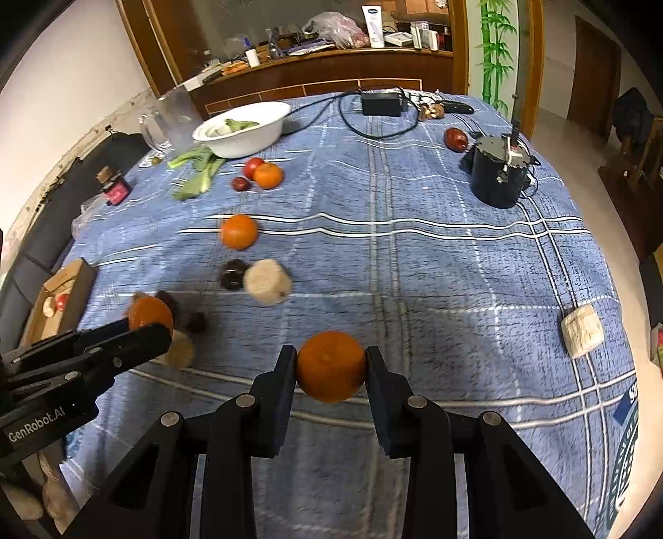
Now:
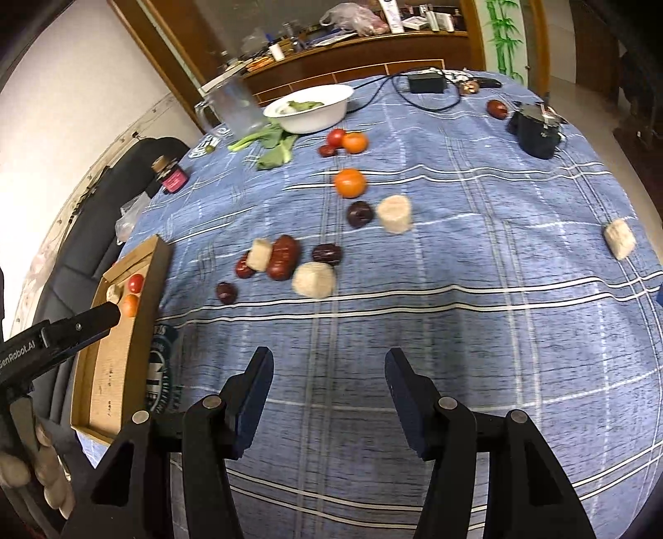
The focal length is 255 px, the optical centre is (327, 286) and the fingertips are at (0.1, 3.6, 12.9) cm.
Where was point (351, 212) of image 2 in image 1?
[225, 271]
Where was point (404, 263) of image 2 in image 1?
[262, 346]
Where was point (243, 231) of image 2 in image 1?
[141, 272]
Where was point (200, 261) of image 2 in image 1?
[106, 297]
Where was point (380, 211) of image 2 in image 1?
[248, 278]
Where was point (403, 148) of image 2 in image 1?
[313, 188]
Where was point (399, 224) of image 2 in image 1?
[264, 298]
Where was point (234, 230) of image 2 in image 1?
[133, 271]
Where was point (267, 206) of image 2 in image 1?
[161, 250]
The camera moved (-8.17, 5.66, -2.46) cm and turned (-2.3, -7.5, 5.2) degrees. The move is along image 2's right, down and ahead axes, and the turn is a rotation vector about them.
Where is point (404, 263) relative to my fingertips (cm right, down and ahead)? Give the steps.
Same point in image 1: (262, 346)
Lens distortion: small
Corrected for the turn = (262, 346) rotated by (2.3, 7.5, -5.2) degrees = (302, 338)
Parallax in x = 302 − 404 = -102 px
Pixels from centre = 302 − 327 = -25 px
Depth = (focal length × move right − pixels from centre × move ahead) / parallax = (255 × (-8.17) − (-25) × (-2.46)) / (-102) = (-2083.35 − 61.5) / (-102) = -2144.85 / (-102) = 21.0 cm
Right of the camera ≈ 6.6 cm
Down from the camera ≈ -1.9 cm
Offset = (right, down, depth) − fingertips = (6.6, -1.9, 21.0) − (0.1, 3.6, 12.9) = (6.5, -5.5, 8.1) cm
Is that point where the fingertips would close? no
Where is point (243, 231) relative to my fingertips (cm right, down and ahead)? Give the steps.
Same point in image 1: (141, 272)
Lens distortion: too large to triangulate
Depth by eye ≈ 28.2 cm
Right of the camera ≈ -9.7 cm
Down from the camera ≈ -6.5 cm
Offset = (right, down, depth) − fingertips = (-9.7, -6.5, 28.2) − (0.1, 3.6, 12.9) = (-9.8, -10.1, 15.3) cm
Is that point where the fingertips would close? no
